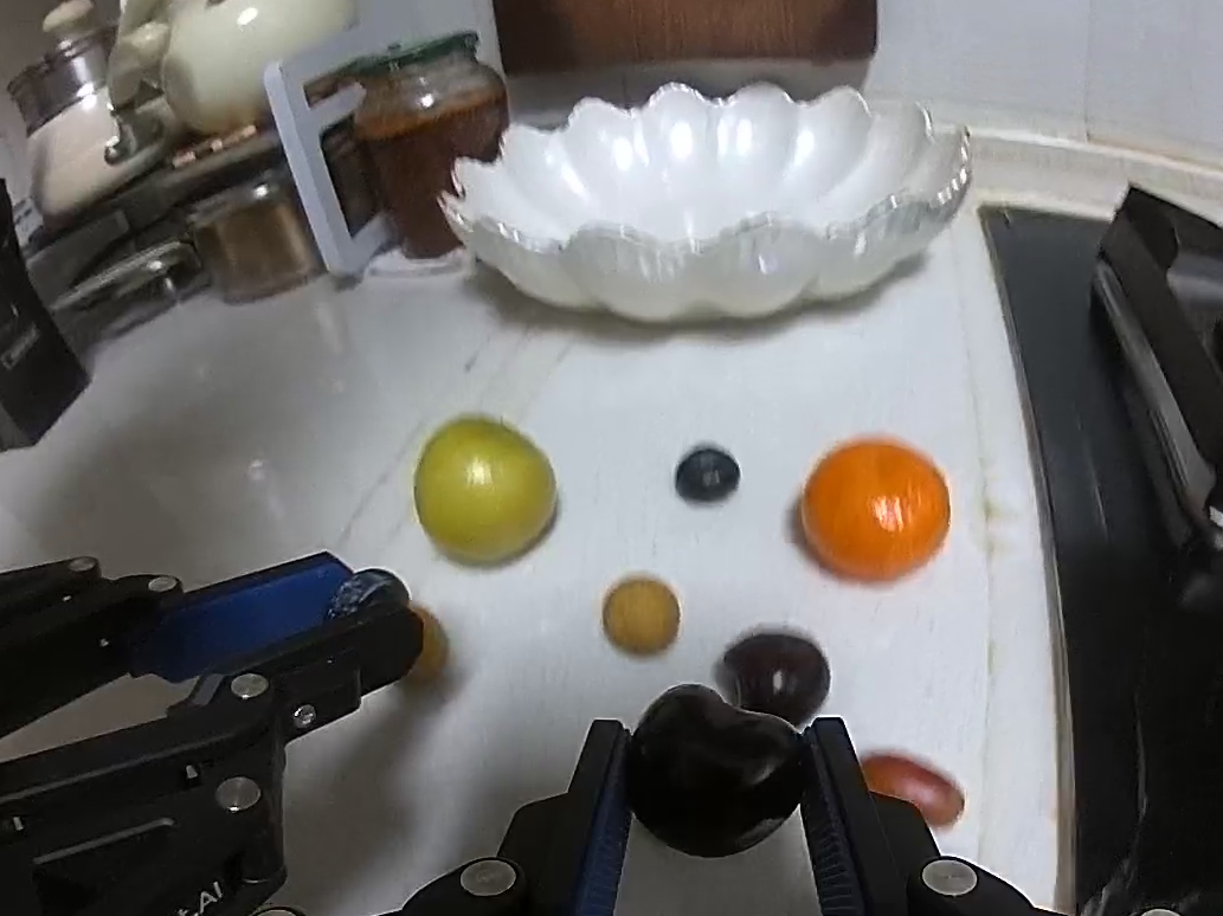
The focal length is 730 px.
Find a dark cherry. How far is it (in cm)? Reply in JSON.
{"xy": [715, 778], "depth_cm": 10.6}
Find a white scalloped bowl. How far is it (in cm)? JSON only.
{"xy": [741, 191], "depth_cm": 43.8}
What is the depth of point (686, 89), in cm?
43.8
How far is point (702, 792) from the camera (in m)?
0.106
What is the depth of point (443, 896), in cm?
7.1
